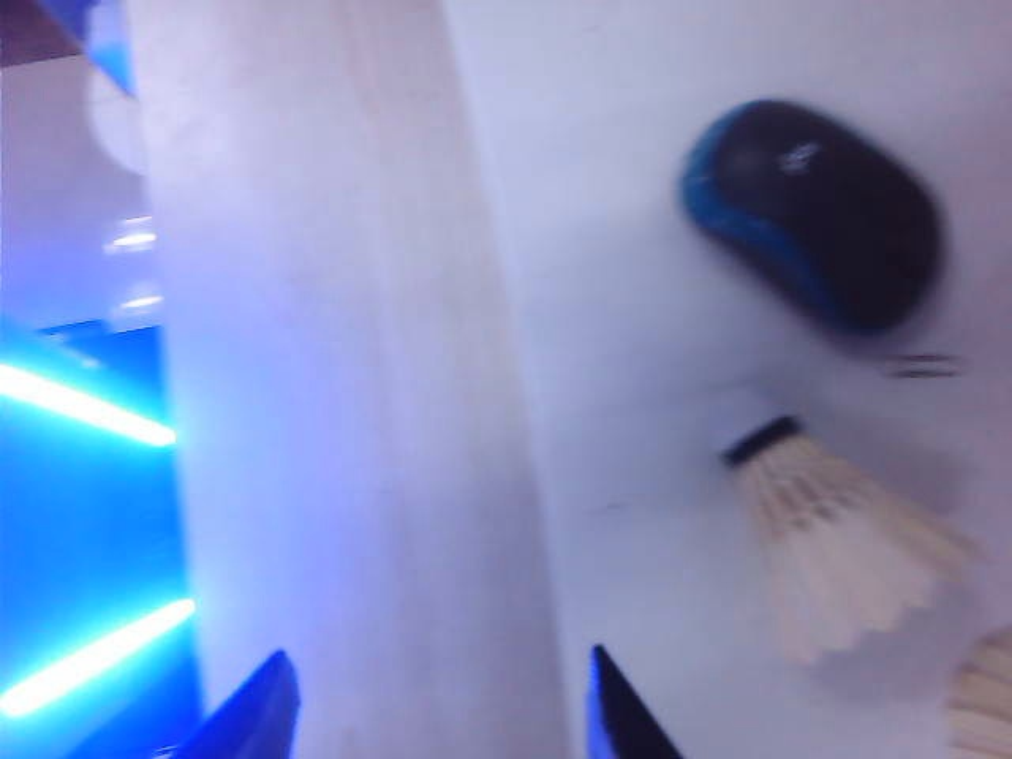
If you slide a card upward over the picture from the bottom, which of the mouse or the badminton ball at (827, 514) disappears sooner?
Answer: the badminton ball
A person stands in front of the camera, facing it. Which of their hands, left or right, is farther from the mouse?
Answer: right
